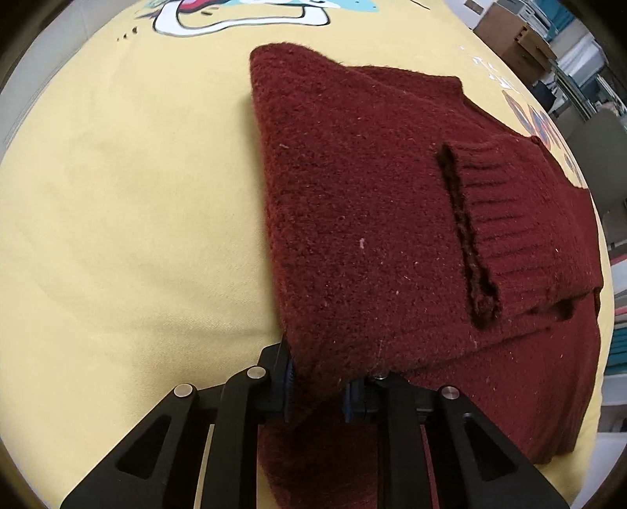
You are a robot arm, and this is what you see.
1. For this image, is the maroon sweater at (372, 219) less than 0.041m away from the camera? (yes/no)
no
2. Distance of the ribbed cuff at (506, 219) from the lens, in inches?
3.9
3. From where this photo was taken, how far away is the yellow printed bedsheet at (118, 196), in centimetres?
8.5
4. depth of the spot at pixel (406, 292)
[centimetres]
9.4
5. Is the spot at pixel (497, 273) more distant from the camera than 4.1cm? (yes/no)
yes
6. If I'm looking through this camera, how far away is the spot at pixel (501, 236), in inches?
3.8
